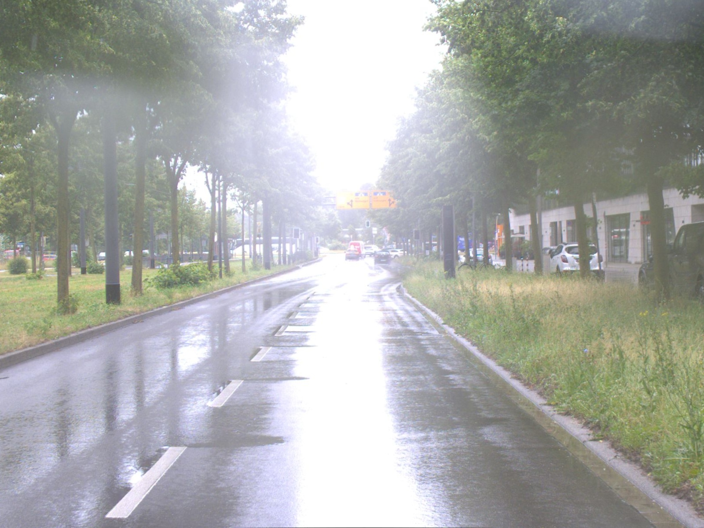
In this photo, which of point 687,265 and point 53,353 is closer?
point 53,353

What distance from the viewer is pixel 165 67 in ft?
97.7

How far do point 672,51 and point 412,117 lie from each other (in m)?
49.9

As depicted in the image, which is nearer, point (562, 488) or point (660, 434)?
point (562, 488)

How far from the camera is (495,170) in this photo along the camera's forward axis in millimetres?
49303

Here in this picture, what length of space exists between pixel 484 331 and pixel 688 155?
5657 mm

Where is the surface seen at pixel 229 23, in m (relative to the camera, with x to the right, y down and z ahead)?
(-2.54, -4.93, 31.12)

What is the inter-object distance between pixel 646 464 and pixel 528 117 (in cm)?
1832

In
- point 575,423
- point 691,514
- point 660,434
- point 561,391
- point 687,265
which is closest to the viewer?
point 691,514

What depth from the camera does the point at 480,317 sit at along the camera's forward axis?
26.8m

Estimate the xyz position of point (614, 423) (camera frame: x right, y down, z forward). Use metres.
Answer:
(1.99, 1.20, 11.41)

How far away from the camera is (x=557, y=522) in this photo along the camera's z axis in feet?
27.4

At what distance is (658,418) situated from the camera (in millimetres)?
11051

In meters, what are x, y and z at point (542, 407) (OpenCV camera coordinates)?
(2.08, 1.55, 16.47)

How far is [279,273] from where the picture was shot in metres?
76.0

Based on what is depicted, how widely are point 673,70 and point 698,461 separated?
9998 millimetres

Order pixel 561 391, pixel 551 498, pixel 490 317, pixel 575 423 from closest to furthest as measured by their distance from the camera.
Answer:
1. pixel 551 498
2. pixel 575 423
3. pixel 561 391
4. pixel 490 317

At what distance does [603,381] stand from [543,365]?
9.75 feet

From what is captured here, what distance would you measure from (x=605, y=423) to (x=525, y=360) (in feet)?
22.1

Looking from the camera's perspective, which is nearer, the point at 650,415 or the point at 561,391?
the point at 650,415

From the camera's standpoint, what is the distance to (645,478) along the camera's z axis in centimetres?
968

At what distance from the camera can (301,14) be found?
40301 millimetres

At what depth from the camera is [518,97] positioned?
28.9 meters
